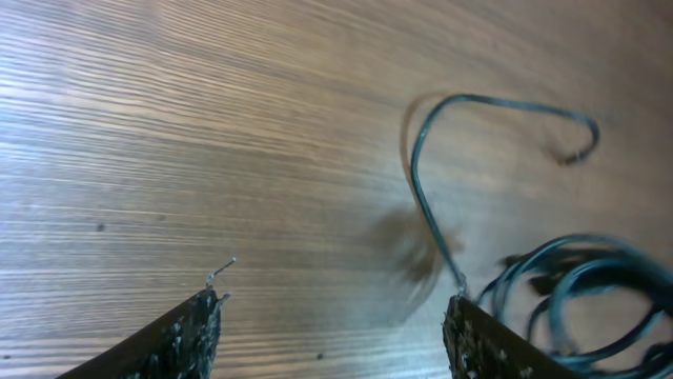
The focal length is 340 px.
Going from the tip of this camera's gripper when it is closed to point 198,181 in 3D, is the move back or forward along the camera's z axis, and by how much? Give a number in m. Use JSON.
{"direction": "forward", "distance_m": 0.119}

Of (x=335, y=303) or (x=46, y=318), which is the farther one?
(x=335, y=303)

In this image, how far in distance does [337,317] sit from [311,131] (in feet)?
0.467

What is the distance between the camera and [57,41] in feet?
0.592

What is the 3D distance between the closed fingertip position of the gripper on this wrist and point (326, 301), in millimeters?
170

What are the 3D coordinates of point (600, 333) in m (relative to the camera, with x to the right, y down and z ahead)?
(0.332, 0.179, 0.424)

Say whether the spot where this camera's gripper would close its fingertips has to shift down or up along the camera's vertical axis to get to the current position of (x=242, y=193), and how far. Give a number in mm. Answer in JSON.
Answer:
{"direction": "up", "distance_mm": 32}

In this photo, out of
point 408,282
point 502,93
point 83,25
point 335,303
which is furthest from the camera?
point 502,93

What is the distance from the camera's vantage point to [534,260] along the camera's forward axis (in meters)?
0.358

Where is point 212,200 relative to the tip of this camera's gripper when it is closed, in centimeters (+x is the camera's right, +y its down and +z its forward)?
(-7.9, -2.7, 12.3)

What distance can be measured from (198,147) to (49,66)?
0.275 ft

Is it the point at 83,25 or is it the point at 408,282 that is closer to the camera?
the point at 83,25

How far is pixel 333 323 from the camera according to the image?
0.858ft

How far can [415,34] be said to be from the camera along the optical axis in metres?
0.278

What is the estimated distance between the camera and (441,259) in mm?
304

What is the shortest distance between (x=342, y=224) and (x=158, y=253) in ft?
0.411

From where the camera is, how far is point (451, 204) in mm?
305

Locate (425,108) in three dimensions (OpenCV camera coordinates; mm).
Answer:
(74, -69, 286)

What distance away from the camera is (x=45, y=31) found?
17.8 centimetres

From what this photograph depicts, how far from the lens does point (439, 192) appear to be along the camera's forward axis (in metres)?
0.298

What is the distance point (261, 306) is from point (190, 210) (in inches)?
3.23

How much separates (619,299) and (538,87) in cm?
30.8

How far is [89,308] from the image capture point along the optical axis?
19.4 cm

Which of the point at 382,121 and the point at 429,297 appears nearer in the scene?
the point at 382,121

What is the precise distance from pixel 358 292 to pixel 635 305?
1.435 feet

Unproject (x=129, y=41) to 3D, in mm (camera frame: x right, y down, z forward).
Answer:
(-119, -86, 194)

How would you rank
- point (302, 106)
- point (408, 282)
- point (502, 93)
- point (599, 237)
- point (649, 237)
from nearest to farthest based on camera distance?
point (302, 106), point (408, 282), point (502, 93), point (599, 237), point (649, 237)
